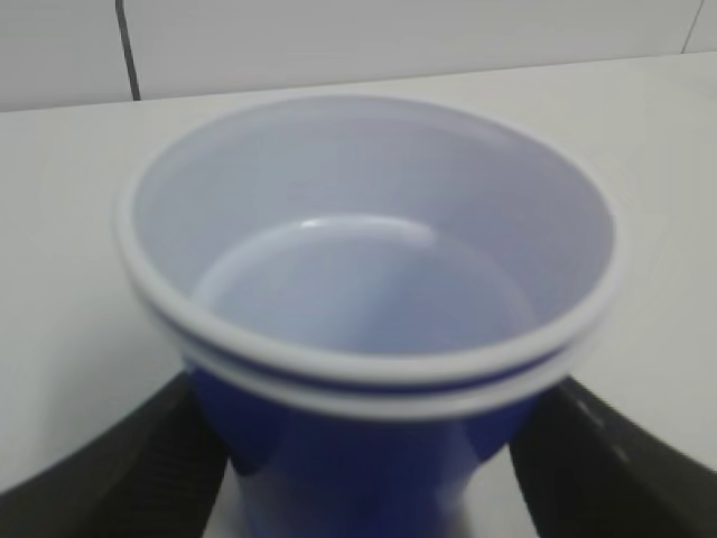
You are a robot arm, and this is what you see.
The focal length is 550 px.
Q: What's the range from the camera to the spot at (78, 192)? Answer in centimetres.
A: 23.2 cm
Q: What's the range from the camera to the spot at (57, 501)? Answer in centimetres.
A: 6.8 cm
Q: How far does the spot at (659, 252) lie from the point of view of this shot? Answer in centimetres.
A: 22.3 cm
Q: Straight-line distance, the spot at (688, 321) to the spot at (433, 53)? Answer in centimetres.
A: 23.8 cm
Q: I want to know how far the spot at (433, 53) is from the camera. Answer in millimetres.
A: 362 mm
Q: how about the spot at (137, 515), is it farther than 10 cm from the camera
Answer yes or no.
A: no
